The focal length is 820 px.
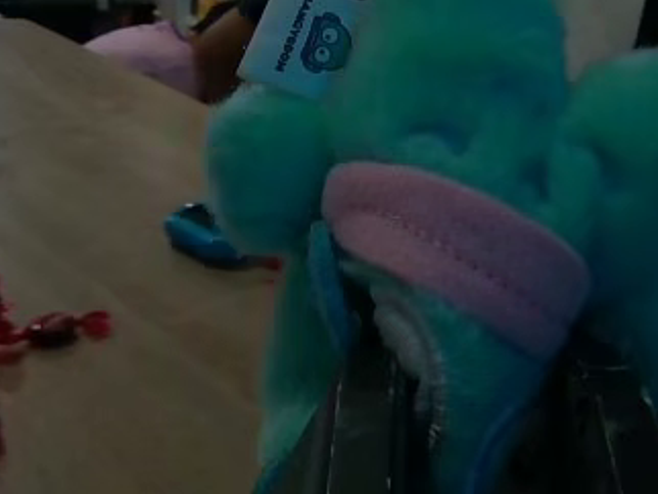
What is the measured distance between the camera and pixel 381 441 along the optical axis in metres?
0.08

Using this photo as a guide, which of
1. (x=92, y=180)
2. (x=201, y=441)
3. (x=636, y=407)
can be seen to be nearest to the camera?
(x=636, y=407)

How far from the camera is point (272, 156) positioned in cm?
10.5

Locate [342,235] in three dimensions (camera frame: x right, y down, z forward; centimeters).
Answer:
(0.2, -0.1, 9.5)

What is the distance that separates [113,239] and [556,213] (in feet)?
1.66

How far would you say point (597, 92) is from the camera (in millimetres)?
98

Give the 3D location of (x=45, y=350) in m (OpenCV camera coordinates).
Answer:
(-0.149, 0.055, 0.450)

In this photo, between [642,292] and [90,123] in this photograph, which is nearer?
[642,292]

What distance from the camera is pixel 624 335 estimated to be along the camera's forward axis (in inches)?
3.79

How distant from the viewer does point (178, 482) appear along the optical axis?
1.196ft

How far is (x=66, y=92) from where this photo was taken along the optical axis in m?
0.84

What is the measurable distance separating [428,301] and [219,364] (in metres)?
0.37

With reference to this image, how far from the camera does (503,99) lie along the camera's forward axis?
9.6cm

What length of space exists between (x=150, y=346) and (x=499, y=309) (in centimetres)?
39.4

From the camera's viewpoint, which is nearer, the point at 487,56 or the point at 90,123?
the point at 487,56

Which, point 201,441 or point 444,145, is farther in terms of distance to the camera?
point 201,441

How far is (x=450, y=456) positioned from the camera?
8.2 centimetres

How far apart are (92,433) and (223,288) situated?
146 mm

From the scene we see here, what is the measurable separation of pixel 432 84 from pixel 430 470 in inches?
1.73

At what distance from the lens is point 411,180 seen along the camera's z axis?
0.09m

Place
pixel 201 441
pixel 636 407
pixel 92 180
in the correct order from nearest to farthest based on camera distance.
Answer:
pixel 636 407 < pixel 201 441 < pixel 92 180

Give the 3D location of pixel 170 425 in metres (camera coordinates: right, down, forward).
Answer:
(-0.074, 0.085, 0.399)
